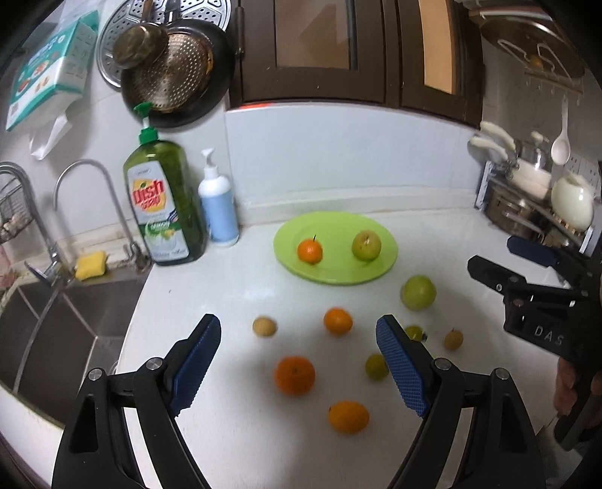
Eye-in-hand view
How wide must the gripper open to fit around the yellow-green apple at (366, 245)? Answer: 50 millimetres
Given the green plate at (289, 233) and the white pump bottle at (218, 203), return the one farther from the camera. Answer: the green plate
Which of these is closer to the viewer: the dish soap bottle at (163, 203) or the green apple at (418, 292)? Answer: the green apple
